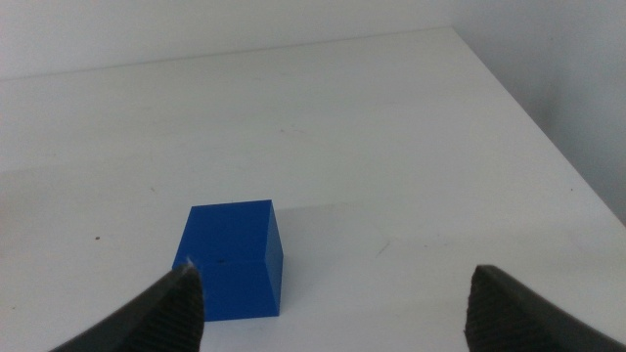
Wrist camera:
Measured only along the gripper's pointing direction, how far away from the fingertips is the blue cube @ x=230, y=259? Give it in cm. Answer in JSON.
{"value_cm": 11}
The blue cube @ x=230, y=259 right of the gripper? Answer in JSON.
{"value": false}
